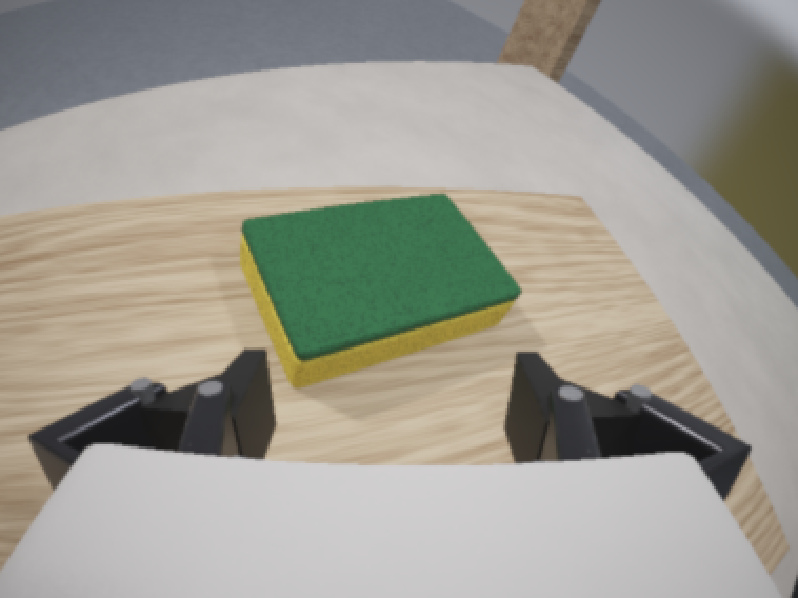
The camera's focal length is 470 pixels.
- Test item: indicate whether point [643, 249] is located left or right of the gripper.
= right
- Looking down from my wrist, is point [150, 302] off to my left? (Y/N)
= Y.
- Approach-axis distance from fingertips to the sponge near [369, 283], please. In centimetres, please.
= 8.8
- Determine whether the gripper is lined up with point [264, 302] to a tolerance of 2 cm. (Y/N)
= N.
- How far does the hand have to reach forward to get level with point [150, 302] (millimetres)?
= 81
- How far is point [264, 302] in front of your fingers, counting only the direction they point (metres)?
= 0.081
